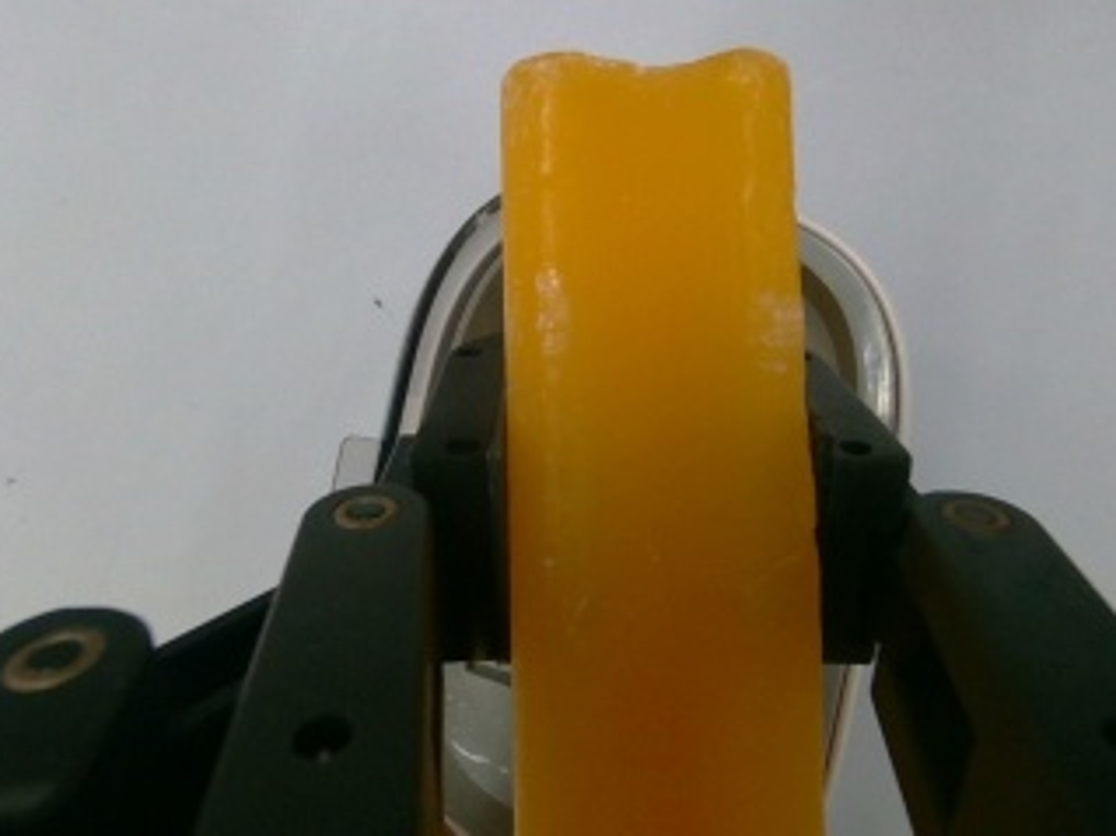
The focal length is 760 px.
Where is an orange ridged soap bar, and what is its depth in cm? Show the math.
Location: (655, 421)
Endpoints: (510, 449), (808, 443)
Size in the image = sqrt((808 - 510)^2 + (449 - 443)^2) = 298 px
True size: about 3.2 cm
Distance = focal length * true size / size in the image = 760 * 3.2 / 298 = 8.2 cm
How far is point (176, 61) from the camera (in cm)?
19.2
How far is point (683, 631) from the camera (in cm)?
8.0
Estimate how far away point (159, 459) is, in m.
0.186
